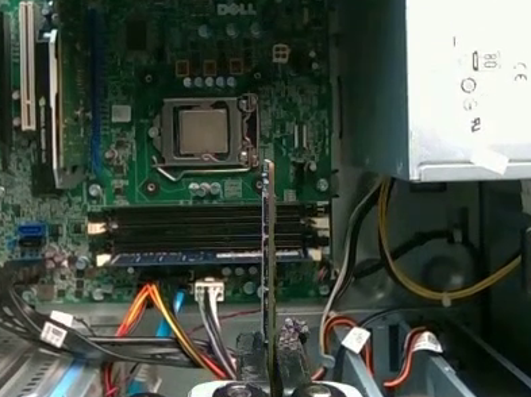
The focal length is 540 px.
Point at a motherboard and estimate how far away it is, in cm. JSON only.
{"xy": [138, 95], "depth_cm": 37.0}
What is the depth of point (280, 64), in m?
0.370
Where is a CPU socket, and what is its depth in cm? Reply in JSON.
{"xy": [201, 133], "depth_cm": 36.5}
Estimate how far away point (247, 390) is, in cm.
11.6
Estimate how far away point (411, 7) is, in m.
0.228
